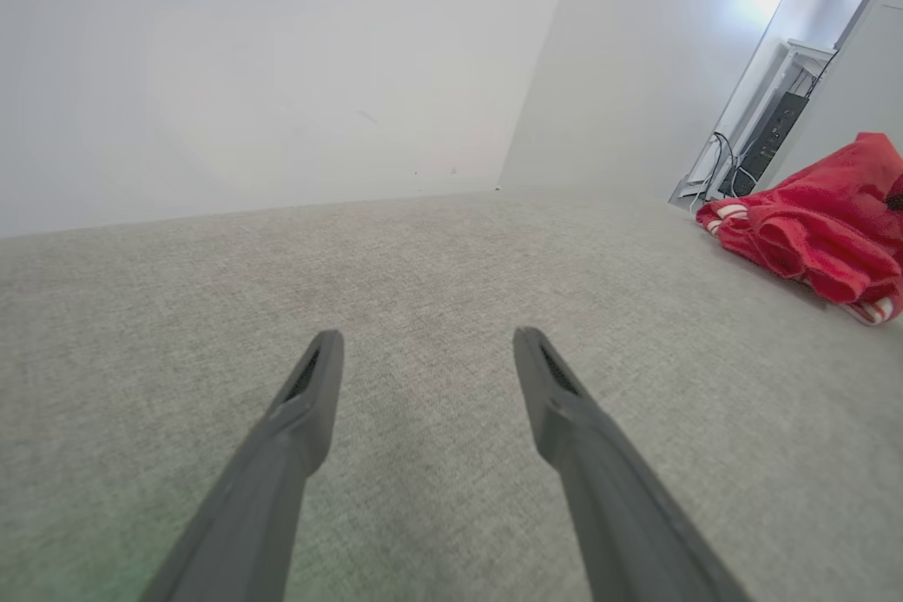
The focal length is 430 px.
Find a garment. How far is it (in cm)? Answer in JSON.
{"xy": [823, 220], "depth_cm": 32.3}
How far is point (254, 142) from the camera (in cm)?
38.2
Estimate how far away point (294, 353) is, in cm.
14.3
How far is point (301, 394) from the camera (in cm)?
8.3
